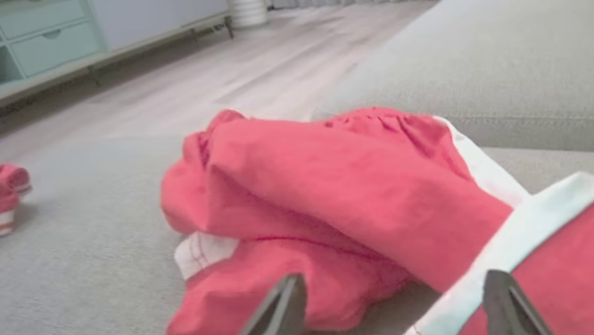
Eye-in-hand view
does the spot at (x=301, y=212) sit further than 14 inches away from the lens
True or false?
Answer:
False
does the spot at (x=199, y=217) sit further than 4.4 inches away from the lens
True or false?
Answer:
True
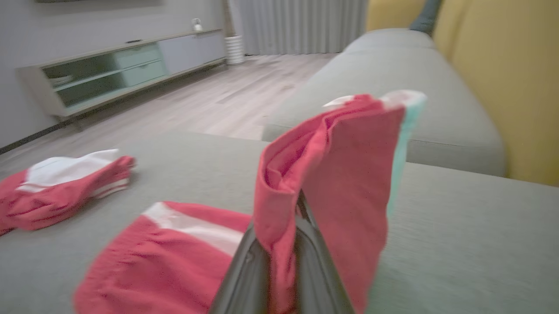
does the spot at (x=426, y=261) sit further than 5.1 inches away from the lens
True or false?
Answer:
True
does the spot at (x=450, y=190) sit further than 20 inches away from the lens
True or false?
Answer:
False
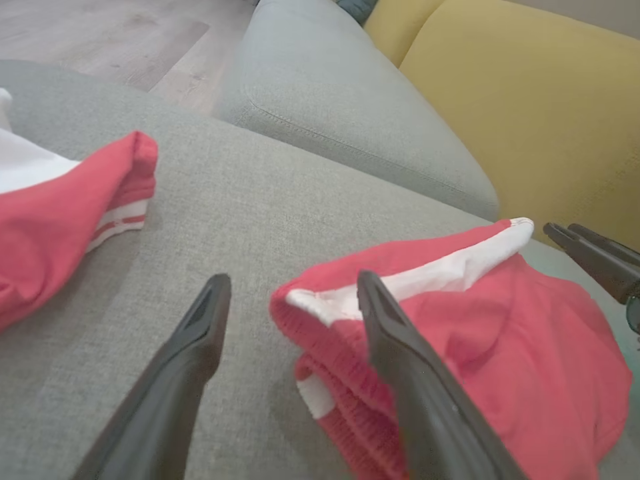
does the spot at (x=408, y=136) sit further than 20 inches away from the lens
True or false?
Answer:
True
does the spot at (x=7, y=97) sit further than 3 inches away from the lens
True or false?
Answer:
True
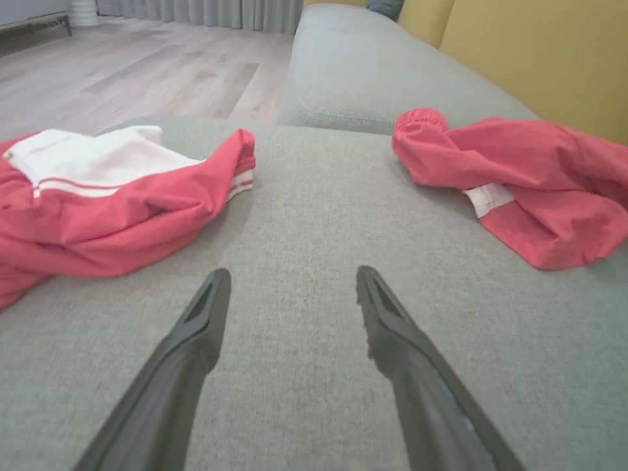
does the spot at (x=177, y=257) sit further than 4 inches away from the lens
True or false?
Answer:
True
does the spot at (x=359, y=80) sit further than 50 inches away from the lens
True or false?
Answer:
False
